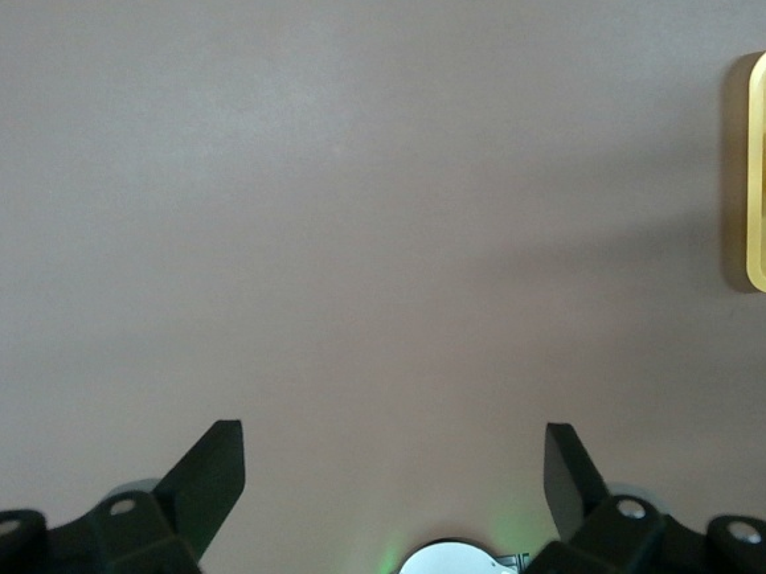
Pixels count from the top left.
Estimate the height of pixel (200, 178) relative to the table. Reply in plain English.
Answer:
It's 0.0 cm up.
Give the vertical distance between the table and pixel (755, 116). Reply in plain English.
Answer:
Its height is 2.1 cm.
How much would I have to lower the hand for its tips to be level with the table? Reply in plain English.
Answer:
The drop is 42.8 cm.
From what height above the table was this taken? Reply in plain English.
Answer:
The camera is at 57.2 cm.
